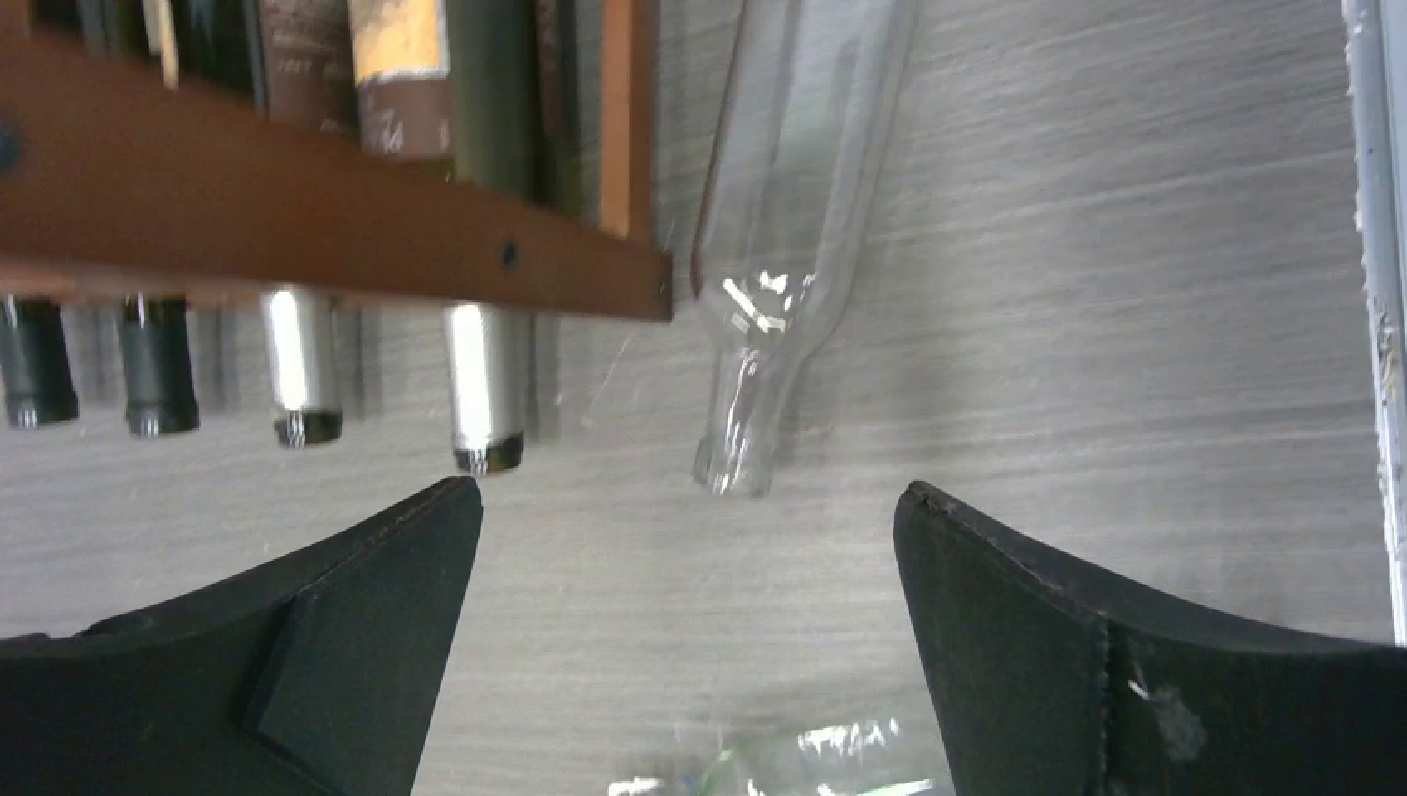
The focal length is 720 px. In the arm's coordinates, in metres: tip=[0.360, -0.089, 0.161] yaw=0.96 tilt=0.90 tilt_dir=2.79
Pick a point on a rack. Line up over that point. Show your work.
Rack: pixel (173, 194)
Spot straight below the gripper: (795, 445)
Gap right in the image ≈ -0.060 m
Gap up in the image ≈ 0.051 m
Image right, in the arm's axes = (cos(yaw), sin(yaw)) = (cos(0.96), sin(0.96)) = (0.574, 0.819)
Image up, in the arm's axes = (-sin(yaw), cos(yaw)) = (-0.819, 0.574)
Move = gap right × image right + gap up × image up = -0.060 × (0.574, 0.819) + 0.051 × (-0.819, 0.574) = (-0.076, -0.020) m
Target = tip + move = (0.360, -0.089) + (-0.076, -0.020) = (0.284, -0.109) m
Length of the move = √((-0.076)² + (-0.020)²) = 0.079 m
Already lined up (within 0.02 m)? 0.079 ≥ 0.02, so no
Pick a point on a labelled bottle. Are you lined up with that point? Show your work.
Labelled bottle: pixel (42, 398)
Spot straight below the gripper: (795, 445)
Gap right in the image ≈ -0.401 m
Gap up in the image ≈ 0.018 m
Image right, in the arm's axes = (cos(yaw), sin(yaw)) = (cos(0.96), sin(0.96)) = (0.574, 0.819)
Image up, in the arm's axes = (-sin(yaw), cos(yaw)) = (-0.819, 0.574)
Move = gap right × image right + gap up × image up = -0.401 × (0.574, 0.819) + 0.018 × (-0.819, 0.574) = (-0.245, -0.318) m
Target = tip + move = (0.360, -0.089) + (-0.245, -0.318) = (0.115, -0.407) m
Length of the move = √((-0.245)² + (-0.318)²) = 0.401 m
Lined up (within 0.02 m)? 0.401 ≥ 0.02, so no
